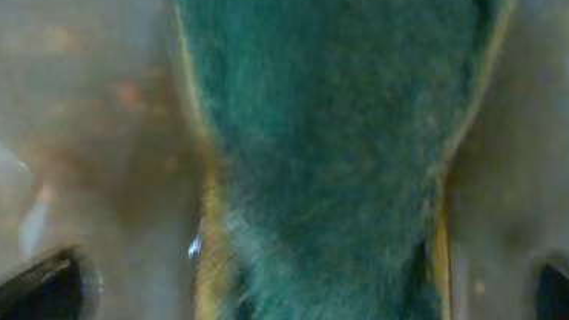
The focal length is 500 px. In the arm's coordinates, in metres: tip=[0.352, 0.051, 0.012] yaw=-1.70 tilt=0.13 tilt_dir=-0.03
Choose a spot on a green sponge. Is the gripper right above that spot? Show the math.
Green sponge: pixel (328, 124)
Going straight down, the gripper lands at: (307, 273)
Error right in the image ~ 0.004 m
Error up in the image ~ 0.033 m
Image right, in the arm's axes = (cos(yaw), sin(yaw)) = (cos(-1.70), sin(-1.70)) = (-0.129, -0.992)
Image up, in the arm's axes = (-sin(yaw), cos(yaw)) = (0.992, -0.129)
Move = error right * image right + error up * image up = 0.004 * (-0.129, -0.992) + 0.033 * (0.992, -0.129) = (0.032, -0.008) m
New position = tip + move = (0.352, 0.051) + (0.032, -0.008) = (0.384, 0.043) m
Distance to move = sqrt(0.032**2 + (-0.008)**2) = 0.033 m
Lined up (within 0.02 m)? 0.033 >= 0.02, so no
